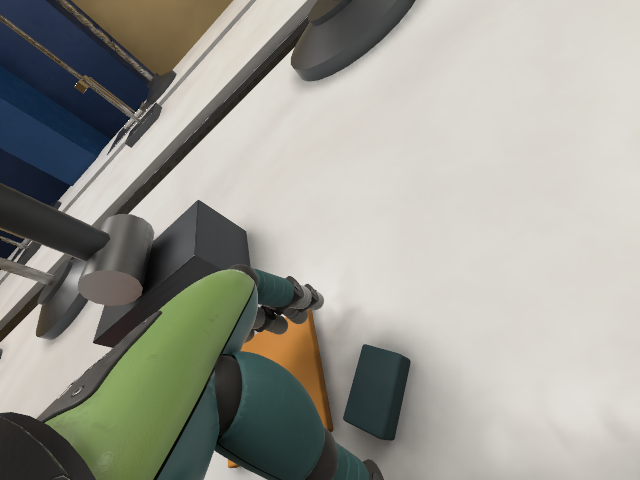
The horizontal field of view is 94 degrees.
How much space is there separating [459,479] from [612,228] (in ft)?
0.540

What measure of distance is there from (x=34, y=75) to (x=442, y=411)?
3.469 m

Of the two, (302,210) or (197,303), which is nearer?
(197,303)

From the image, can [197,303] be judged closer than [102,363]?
No

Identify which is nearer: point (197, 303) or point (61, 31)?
point (197, 303)

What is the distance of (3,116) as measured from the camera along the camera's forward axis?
2031mm

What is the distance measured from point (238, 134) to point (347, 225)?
1.452 ft

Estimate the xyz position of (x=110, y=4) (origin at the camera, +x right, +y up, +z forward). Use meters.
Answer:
(-1.807, 2.031, 2.596)

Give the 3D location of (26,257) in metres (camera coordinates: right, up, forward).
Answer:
(-1.870, -0.112, 1.918)

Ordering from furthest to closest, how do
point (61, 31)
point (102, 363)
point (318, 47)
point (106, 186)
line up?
point (61, 31)
point (106, 186)
point (318, 47)
point (102, 363)

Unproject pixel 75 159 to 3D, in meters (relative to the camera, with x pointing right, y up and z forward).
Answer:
(-1.883, 0.620, 2.319)

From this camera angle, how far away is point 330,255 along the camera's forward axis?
0.983 feet

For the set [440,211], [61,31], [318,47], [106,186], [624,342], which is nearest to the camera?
[624,342]

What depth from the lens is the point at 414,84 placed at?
0.354 m

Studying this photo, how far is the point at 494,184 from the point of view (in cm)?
23.1

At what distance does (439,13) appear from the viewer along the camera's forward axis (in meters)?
0.397

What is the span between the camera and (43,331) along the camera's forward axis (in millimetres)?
697

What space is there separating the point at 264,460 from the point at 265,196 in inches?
14.82

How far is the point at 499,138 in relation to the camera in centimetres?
24.8

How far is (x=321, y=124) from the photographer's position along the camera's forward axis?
44.2 centimetres

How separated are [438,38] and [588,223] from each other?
0.304 metres

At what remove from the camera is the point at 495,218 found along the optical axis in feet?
0.714

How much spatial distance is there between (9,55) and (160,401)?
3458 millimetres
